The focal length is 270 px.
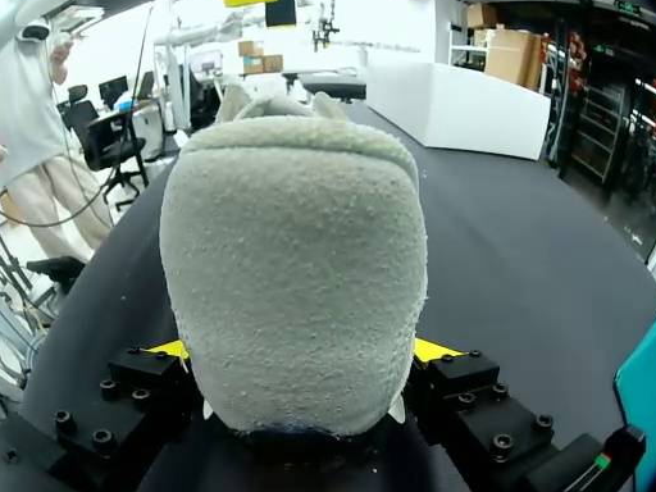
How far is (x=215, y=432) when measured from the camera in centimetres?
9.3

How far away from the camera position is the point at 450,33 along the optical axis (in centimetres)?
335.6

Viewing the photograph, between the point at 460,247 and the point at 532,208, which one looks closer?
the point at 460,247

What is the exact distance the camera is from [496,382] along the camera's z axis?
6.9cm

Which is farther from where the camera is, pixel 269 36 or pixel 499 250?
pixel 269 36

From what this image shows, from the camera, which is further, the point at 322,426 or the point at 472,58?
the point at 472,58

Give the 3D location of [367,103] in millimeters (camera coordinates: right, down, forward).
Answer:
(114, -394, 673)

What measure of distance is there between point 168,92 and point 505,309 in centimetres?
236.3

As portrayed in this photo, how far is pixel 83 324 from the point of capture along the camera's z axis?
126 millimetres

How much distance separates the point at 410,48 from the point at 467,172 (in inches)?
177.18

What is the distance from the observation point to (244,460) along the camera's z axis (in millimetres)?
85

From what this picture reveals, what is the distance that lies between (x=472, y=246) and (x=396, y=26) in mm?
4675

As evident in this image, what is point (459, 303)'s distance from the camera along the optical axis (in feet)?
0.524

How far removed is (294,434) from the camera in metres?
0.063

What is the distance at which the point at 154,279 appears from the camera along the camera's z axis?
0.543ft

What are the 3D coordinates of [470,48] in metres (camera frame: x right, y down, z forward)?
(2.367, -3.114, 3.018)

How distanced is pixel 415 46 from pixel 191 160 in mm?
4894
